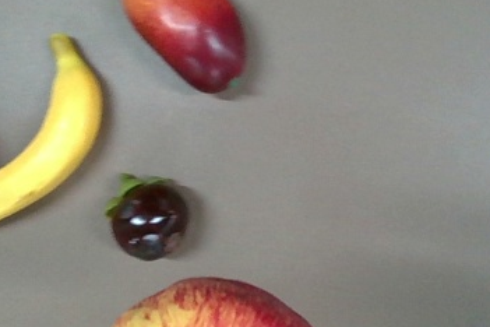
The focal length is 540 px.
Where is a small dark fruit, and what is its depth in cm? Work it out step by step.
Position in the image: (148, 213)
Edges: (131, 255), (163, 179)
Size in pixels = sqrt((163 - 131)^2 + (255 - 179)^2) = 82 px
Real size ≈ 6.3 cm
Distance = focal length * real size / size in pixels = 540 * 6.3 / 82 = 41.5 cm
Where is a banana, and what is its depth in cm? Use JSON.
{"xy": [64, 137], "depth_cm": 41.2}
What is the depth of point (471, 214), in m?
0.431
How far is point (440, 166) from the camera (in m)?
0.427
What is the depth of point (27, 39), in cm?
43.7
